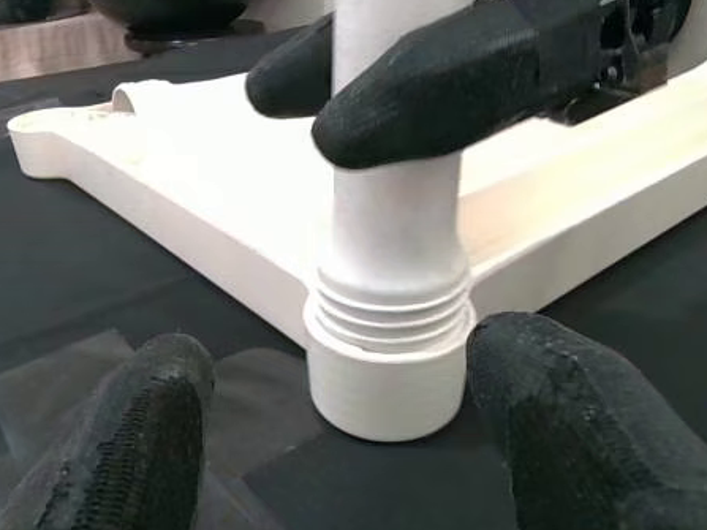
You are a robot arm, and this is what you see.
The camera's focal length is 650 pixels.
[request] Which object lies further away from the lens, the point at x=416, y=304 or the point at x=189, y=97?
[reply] point at x=189, y=97
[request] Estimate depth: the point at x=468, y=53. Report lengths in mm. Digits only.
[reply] 138
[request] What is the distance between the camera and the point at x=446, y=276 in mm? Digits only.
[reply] 186
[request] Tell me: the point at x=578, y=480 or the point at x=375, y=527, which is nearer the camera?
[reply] point at x=578, y=480
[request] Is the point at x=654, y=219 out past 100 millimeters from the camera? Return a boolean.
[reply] true
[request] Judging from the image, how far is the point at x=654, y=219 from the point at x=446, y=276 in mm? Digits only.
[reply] 166
